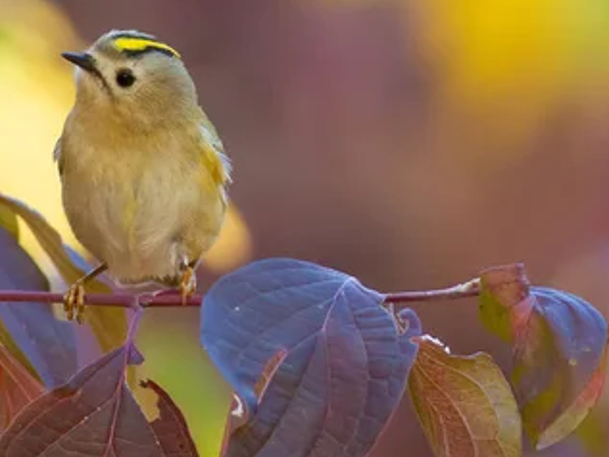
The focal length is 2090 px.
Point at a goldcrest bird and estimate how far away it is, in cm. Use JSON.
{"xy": [139, 166], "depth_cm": 57.6}
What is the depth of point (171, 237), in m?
0.572
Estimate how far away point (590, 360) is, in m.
0.387
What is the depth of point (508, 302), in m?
0.395
